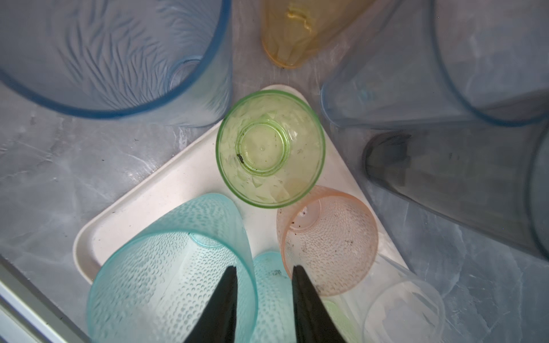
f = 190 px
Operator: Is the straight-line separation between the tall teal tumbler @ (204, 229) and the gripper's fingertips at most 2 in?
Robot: Yes
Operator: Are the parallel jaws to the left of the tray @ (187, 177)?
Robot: No
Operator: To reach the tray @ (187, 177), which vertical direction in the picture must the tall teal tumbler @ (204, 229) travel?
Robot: Up
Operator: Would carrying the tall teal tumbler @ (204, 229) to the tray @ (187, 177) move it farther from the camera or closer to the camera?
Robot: Farther
